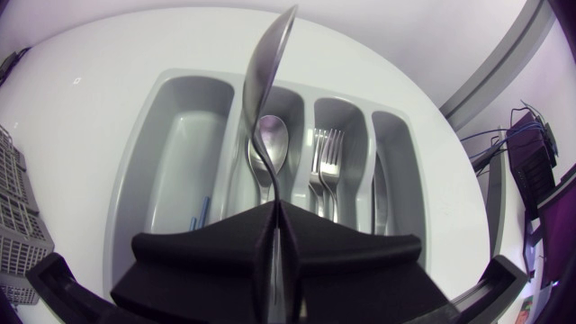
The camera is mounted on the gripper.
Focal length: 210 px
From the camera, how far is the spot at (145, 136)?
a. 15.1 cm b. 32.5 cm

a

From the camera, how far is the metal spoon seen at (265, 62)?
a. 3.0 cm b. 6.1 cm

b

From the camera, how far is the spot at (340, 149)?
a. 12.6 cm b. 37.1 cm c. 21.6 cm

c

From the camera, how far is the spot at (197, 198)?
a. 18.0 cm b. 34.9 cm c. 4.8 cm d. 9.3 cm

a

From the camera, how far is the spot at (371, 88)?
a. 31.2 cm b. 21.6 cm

a

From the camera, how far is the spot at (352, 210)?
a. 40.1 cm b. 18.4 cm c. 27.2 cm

b

